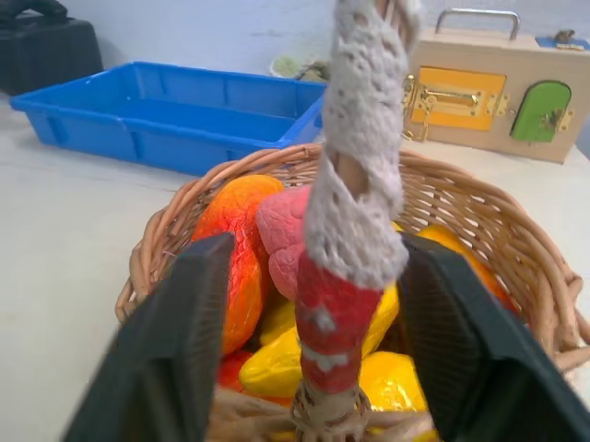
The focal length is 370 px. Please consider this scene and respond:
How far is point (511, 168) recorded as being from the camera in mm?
477

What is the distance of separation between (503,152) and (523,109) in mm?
64

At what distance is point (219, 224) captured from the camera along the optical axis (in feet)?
0.652

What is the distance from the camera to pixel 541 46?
1.488ft

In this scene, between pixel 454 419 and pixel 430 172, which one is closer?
pixel 454 419

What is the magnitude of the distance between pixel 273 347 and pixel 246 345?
4.5cm

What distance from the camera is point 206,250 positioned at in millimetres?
82

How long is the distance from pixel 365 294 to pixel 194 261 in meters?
0.036

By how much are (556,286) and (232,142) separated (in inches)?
11.27

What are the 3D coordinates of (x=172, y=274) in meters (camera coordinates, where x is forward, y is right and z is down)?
(0.073, -0.024, 0.011)

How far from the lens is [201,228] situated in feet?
0.664

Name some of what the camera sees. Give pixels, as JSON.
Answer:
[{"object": "red-yellow mango", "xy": [239, 236]}]

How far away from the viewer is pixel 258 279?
19.0cm

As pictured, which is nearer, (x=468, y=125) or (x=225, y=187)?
(x=225, y=187)

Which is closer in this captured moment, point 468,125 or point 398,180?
point 398,180

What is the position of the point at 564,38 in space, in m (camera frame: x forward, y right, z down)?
(0.476, 0.360, -0.238)

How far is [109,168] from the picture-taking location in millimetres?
448

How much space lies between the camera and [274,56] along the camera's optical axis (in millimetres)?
685
